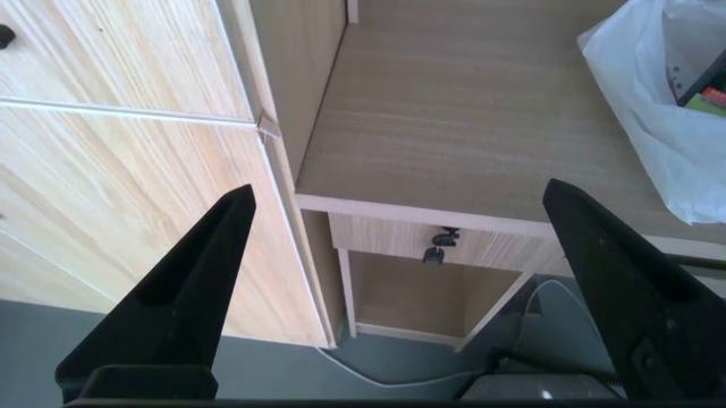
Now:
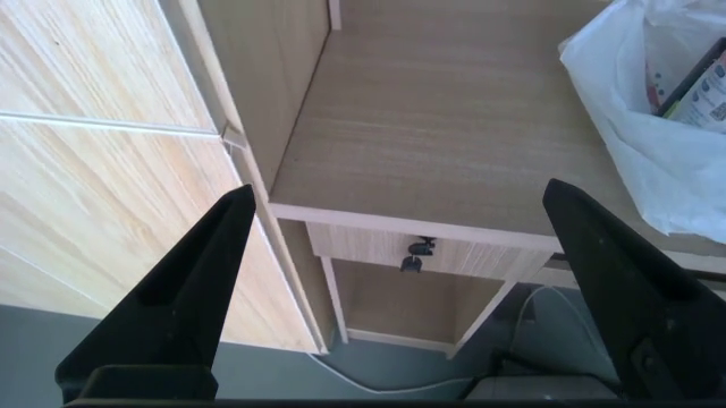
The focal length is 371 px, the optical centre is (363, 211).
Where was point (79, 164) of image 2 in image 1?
[108, 155]
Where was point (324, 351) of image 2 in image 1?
[333, 346]
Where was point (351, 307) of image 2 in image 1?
[361, 301]
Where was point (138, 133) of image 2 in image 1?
[172, 122]
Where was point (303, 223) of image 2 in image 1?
[326, 214]
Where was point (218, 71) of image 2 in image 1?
[258, 59]
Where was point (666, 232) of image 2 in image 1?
[689, 222]
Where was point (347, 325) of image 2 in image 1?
[357, 320]
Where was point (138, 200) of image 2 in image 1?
[164, 191]
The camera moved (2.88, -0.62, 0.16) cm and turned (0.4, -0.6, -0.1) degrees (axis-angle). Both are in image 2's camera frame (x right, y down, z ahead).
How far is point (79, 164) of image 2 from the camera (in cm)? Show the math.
Match in image 1: (108, 155)
Lens distortion: small
Without the rotation = (108, 155) rotated by (-0.4, 0.6, 0.1) degrees = (114, 158)
Parallax in x = 114 - 79 = 35 px
Pixels from centre = 114 - 363 = -249 px
Depth = (focal length * move right - pixels from centre * move ahead) / parallax = (371 * 2.88 - (-249) * 0.16) / 35 = (1068.48 - (-39.84)) / 35 = 1108.32 / 35 = 31.7 cm
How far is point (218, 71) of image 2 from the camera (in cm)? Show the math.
Match in image 1: (258, 59)
Lens distortion: small
Without the rotation = (258, 59) rotated by (-0.4, 0.6, 0.1) degrees = (263, 62)
Parallax in x = 263 - 218 = 45 px
Pixels from centre = 263 - 363 = -100 px
Depth = (focal length * move right - pixels from centre * move ahead) / parallax = (371 * 2.88 - (-100) * 0.16) / 45 = (1068.48 - (-16)) / 45 = 1084.48 / 45 = 24.1 cm
